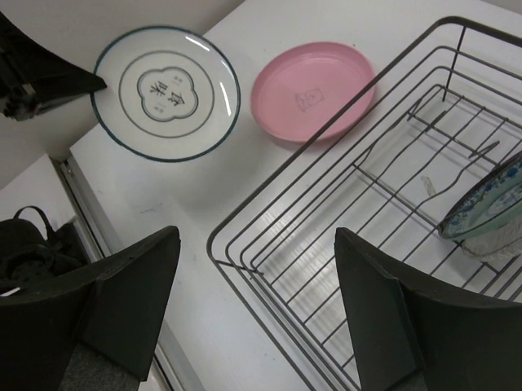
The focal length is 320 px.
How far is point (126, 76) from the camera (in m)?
0.39
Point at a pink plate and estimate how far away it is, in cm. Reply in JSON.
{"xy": [311, 81], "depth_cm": 53.4}
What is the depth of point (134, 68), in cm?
39.2
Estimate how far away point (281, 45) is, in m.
0.60
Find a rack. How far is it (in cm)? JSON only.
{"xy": [443, 121], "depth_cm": 44.5}
